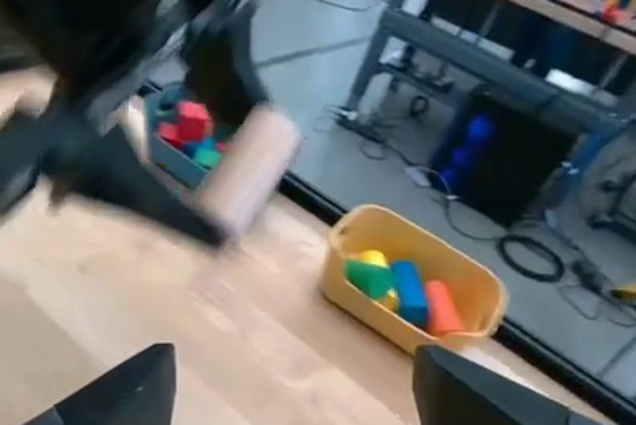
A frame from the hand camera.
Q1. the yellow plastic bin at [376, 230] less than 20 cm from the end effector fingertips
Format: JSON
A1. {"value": false}

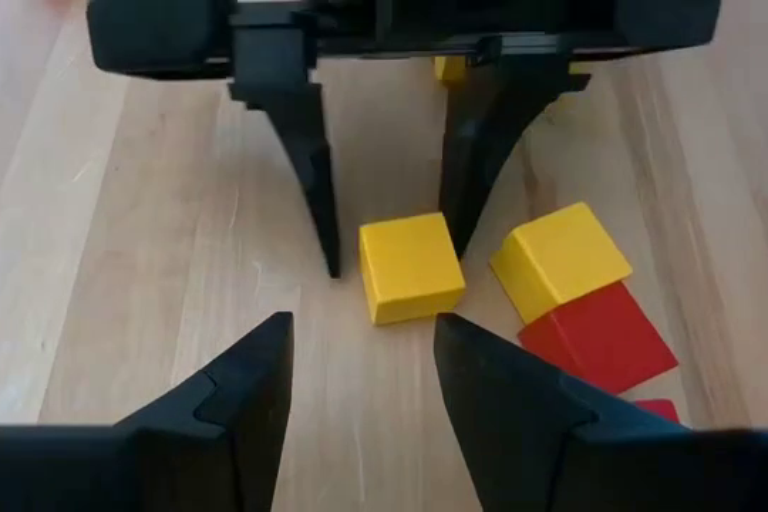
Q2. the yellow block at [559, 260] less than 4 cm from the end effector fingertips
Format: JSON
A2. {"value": false}

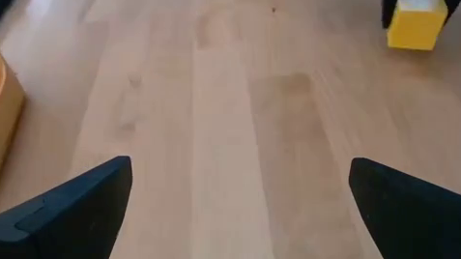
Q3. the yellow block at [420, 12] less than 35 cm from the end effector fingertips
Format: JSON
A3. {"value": true}

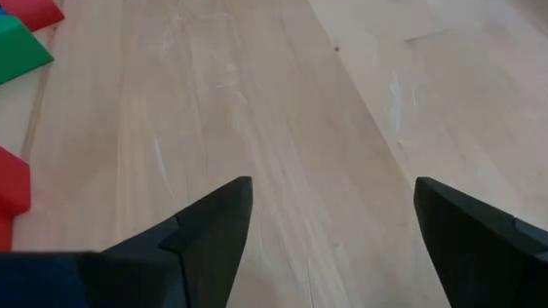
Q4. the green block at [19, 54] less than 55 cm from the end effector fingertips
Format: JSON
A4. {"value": true}

